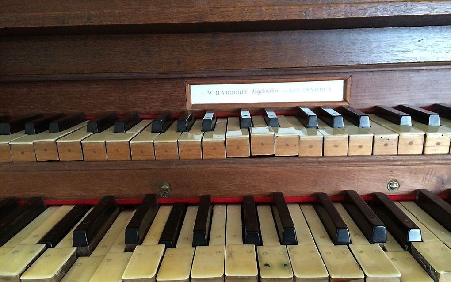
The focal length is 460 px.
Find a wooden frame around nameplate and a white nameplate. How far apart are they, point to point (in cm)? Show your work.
Wooden frame around nameplate: at (271, 103), depth ≈ 42.9 cm
White nameplate: at (268, 92), depth ≈ 42.8 cm
Gap in the image plane ≈ 1.1 cm
Depth gap = 42.9 - 42.8 = 0.1 cm
Straight-line distance = sqrt(gap in the image plane^2 + depth gap^2) = sqrt(1.1^2 + 0.1^2) = 1.1 cm
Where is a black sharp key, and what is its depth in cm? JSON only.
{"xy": [94, 226], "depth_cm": 35.0}
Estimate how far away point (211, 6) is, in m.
0.354
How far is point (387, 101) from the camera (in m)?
0.422
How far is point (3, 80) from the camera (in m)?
0.428
